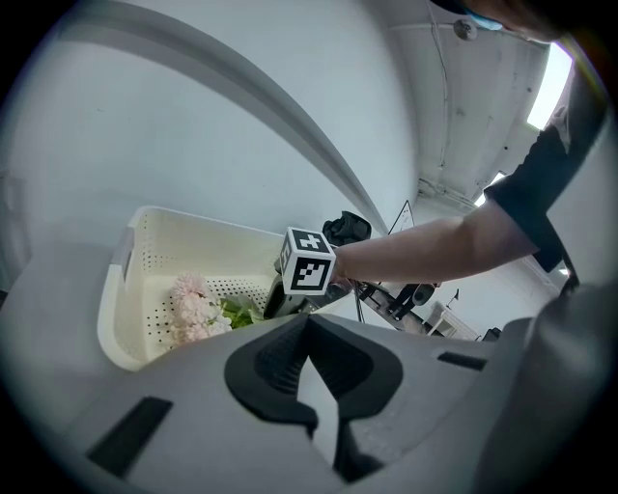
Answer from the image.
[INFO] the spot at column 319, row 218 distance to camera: 142.2 cm
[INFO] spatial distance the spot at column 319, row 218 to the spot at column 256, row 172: 76.1 cm
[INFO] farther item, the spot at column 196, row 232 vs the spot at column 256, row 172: the spot at column 256, row 172
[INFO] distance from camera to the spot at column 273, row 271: 43.5 cm
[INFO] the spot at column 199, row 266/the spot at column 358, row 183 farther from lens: the spot at column 358, row 183
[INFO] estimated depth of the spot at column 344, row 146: 98.2 cm
